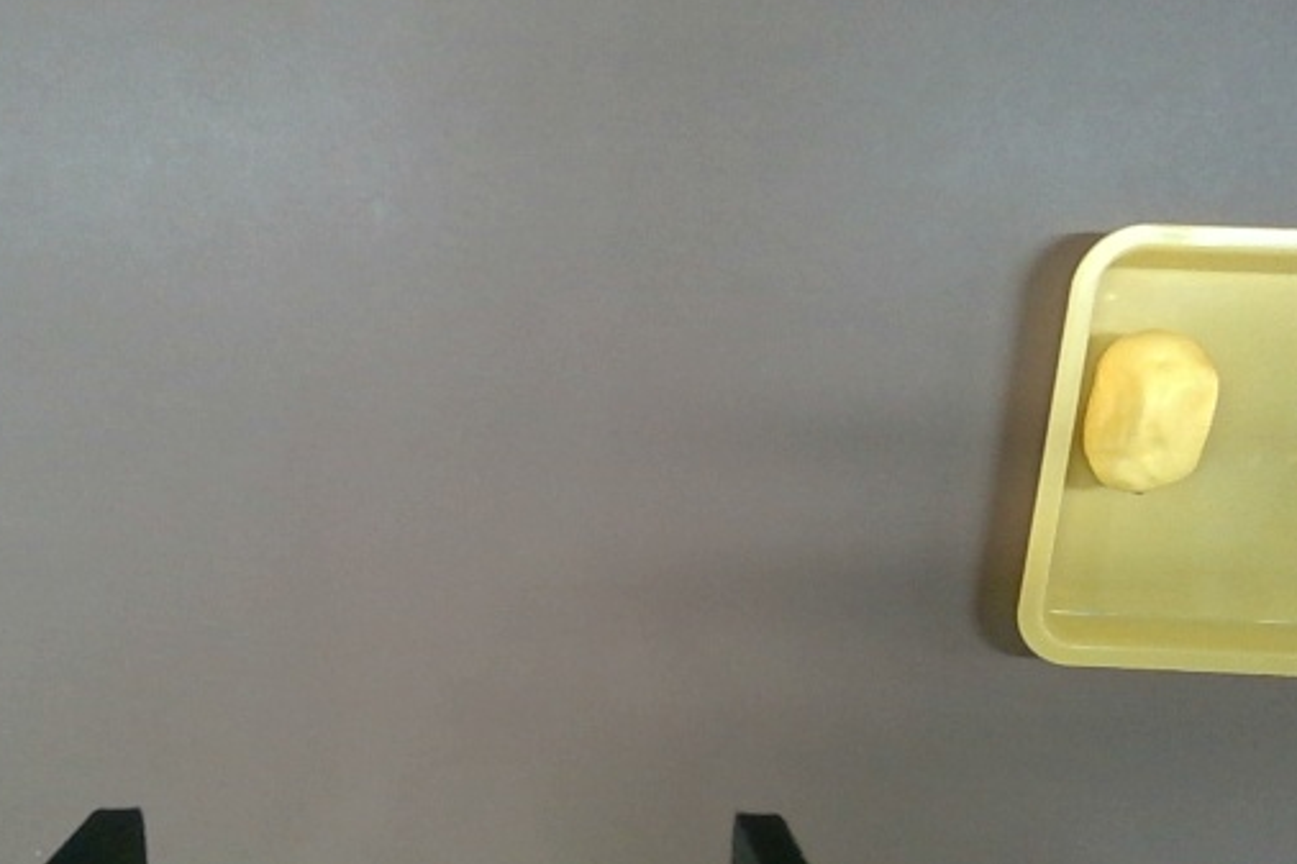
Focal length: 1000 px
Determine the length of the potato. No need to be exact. roughly 9 centimeters
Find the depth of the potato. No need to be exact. roughly 54 centimeters
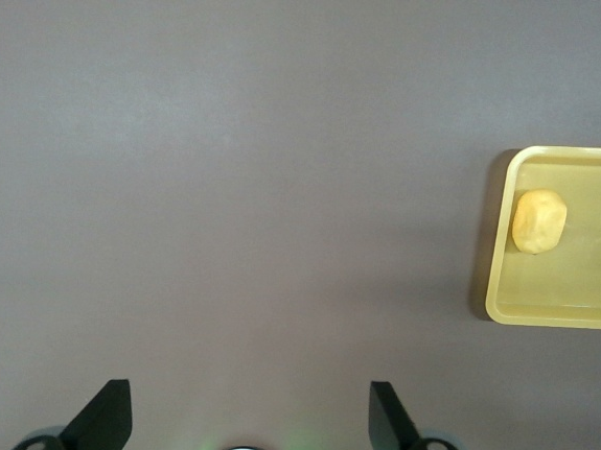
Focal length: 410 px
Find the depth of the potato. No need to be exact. roughly 55 centimeters
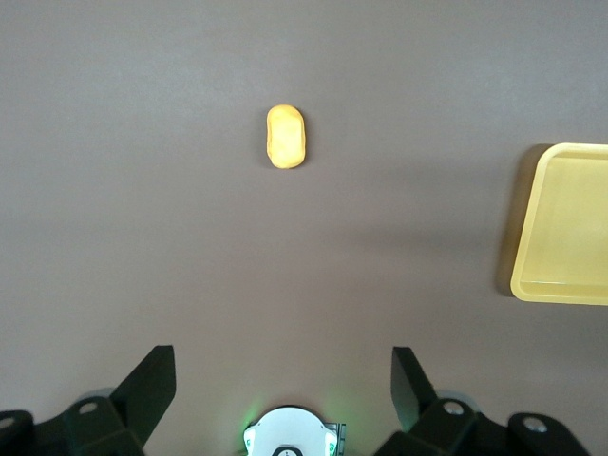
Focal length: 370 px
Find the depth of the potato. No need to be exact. roughly 52 centimeters
